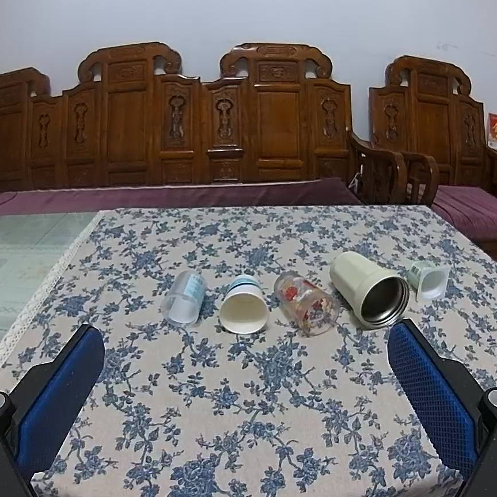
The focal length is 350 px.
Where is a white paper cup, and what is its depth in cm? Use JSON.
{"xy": [242, 311], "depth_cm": 49.5}
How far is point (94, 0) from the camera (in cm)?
137.3
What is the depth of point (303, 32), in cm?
147.6
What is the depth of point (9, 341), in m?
0.45
